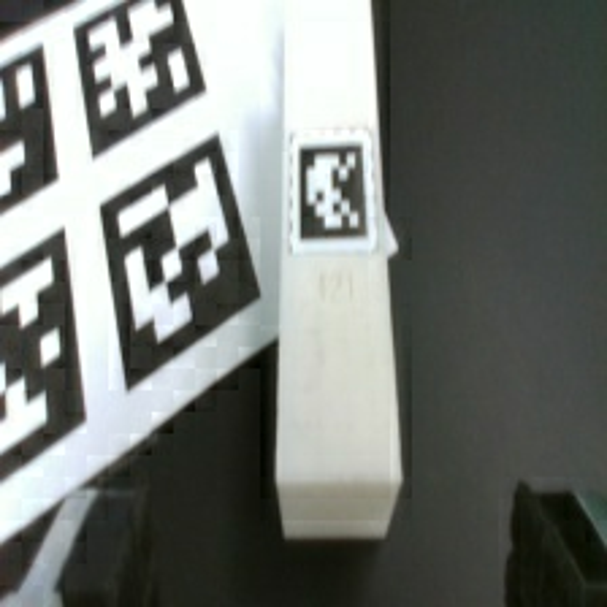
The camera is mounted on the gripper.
**Question:** Camera-to-point at (250, 440) range? In cm, please. Just the number.
**Answer:** 13.8

**Question:** Measured from the camera, is the point at (399, 172) farther than the point at (456, 497)?
**Answer:** yes

**Question:** The point at (345, 109) is how far from the camera? In cm, please. Just the number.
**Answer:** 13.8

**Question:** Give me the depth of the point at (310, 101). In cm, please. Just the number.
**Answer:** 14.0

